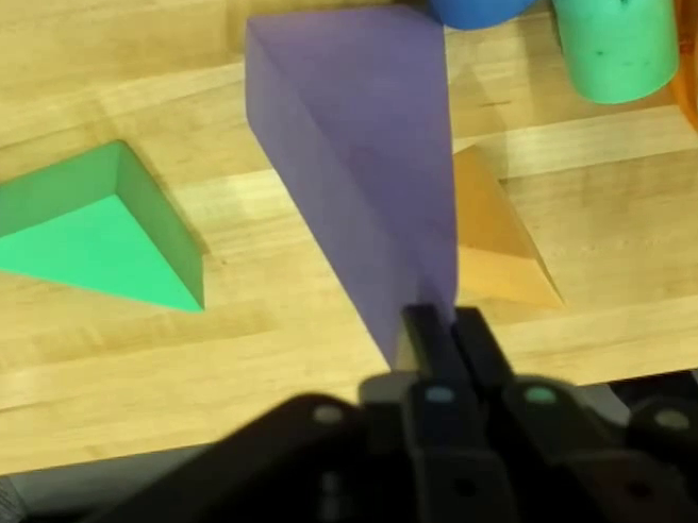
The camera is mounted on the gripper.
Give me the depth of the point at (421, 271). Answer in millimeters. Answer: approx. 169 millimeters
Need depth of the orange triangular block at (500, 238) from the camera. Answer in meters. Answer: approx. 0.298 meters
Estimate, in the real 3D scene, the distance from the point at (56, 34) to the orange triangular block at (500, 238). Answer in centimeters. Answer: approx. 17.8 centimeters
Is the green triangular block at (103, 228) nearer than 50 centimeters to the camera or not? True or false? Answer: true
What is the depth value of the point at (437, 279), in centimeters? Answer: approx. 16.7 centimeters
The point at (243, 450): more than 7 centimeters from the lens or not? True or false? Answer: true
